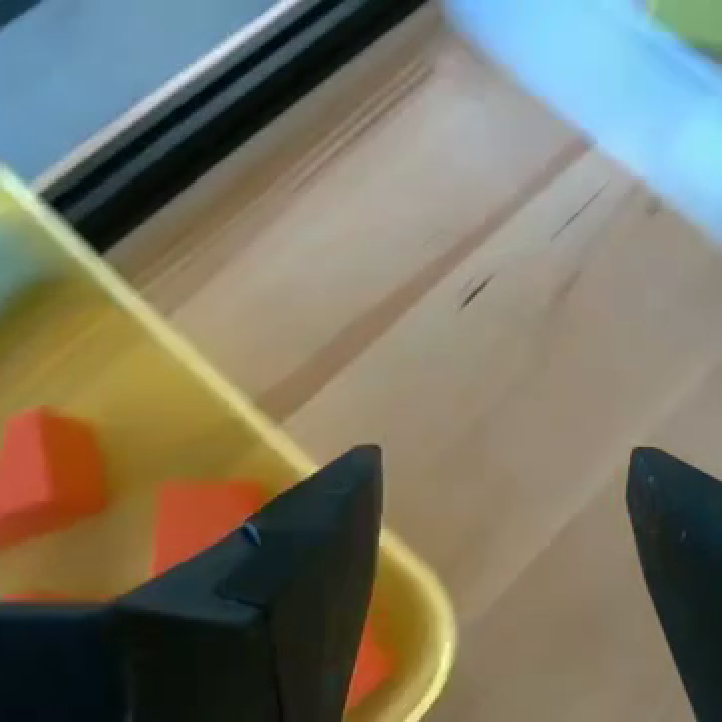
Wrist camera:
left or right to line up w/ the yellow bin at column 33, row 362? left
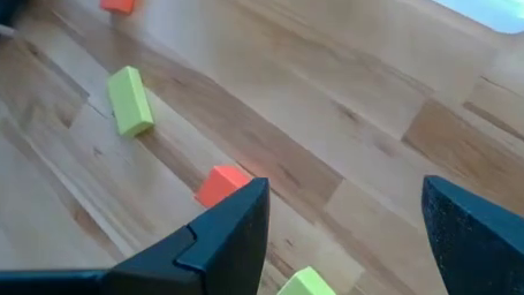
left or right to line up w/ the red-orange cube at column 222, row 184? left
